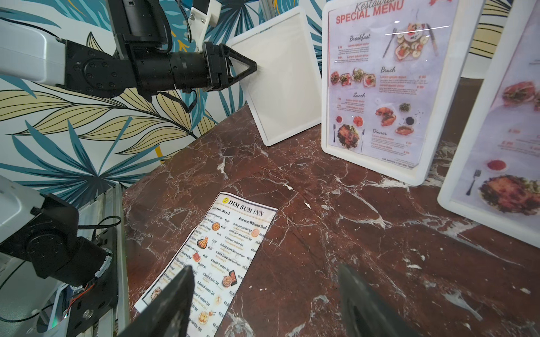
The remaining forward travel before the fingers are even with the menu at x=220, y=247 is 16 centimeters.
Measured left/right from the fingertips, the menu at x=220, y=247 sits 8 centimeters left.
